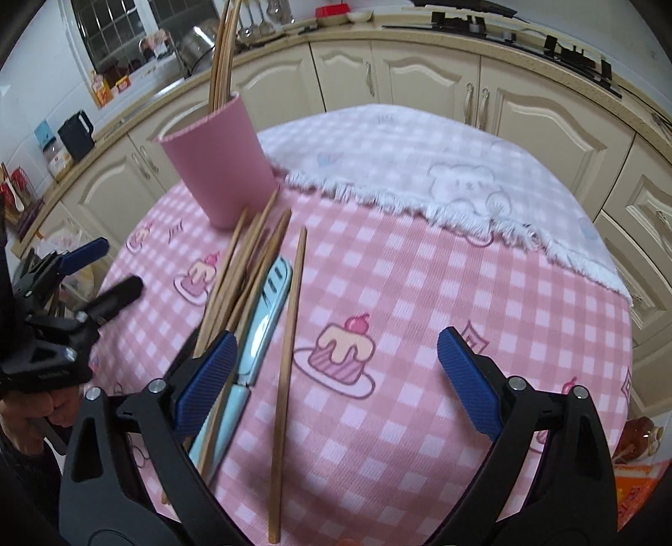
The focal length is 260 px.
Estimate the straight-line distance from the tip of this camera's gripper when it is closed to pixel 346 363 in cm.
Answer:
3.0

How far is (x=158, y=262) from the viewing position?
0.231 m

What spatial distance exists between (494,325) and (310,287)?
0.417ft

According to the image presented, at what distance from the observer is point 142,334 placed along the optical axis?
18.1 centimetres

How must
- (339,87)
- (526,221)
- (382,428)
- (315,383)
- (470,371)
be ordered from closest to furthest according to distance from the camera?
1. (470,371)
2. (382,428)
3. (315,383)
4. (526,221)
5. (339,87)

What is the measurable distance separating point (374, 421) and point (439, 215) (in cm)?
15.1

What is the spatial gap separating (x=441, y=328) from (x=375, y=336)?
0.041 metres

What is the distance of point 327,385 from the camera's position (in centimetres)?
13.9

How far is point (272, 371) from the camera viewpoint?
0.149 metres

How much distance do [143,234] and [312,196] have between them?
23.6 centimetres

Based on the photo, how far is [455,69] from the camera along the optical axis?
488 millimetres

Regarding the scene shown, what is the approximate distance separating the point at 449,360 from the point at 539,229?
141 mm

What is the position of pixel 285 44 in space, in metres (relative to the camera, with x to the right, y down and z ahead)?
(-0.224, -0.910, 0.806)

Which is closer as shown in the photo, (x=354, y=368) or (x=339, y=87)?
(x=354, y=368)

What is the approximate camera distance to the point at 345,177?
9.37 inches

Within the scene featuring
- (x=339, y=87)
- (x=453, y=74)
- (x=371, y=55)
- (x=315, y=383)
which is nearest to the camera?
(x=315, y=383)

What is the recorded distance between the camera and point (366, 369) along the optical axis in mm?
141

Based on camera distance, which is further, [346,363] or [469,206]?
[469,206]

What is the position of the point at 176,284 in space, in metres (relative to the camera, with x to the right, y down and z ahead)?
(-0.150, 0.024, 0.207)

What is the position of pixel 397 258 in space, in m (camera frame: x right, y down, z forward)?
(0.042, -0.001, 0.181)

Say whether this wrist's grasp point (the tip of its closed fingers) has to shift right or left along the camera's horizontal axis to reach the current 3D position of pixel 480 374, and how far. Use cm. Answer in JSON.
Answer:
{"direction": "right", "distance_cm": 4.9}

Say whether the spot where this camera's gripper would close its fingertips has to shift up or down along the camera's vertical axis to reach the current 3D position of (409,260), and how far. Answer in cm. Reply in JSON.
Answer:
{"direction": "up", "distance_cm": 3.5}

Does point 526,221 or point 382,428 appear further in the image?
point 526,221

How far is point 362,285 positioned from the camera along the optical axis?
0.572ft

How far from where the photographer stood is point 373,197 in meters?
0.213

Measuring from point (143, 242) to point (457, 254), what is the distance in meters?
0.341

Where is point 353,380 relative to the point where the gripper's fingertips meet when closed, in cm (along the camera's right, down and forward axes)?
(0.7, 3.4, 0.9)
